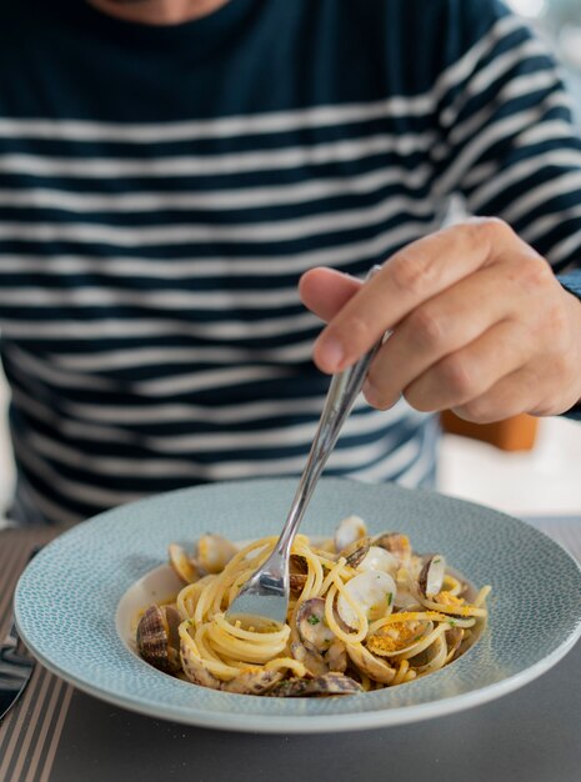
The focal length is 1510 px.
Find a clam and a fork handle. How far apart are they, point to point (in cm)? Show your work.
Clam: at (317, 686), depth ≈ 64.0 cm
Fork handle: at (326, 436), depth ≈ 70.8 cm
Difference in the image plane ≈ 10.4 cm
Depth difference = 70.8 − 64.0 = 6.8 cm
Total distance = √(difference in the image plane² + depth difference²) = √(10.4² + 6.8²) = 12.4 cm
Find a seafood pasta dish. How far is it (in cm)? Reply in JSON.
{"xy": [326, 616], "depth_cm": 68.9}
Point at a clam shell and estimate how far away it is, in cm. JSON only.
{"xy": [160, 637], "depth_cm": 68.2}
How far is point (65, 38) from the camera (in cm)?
104.0
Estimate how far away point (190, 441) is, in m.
1.056
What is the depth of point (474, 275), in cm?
68.8
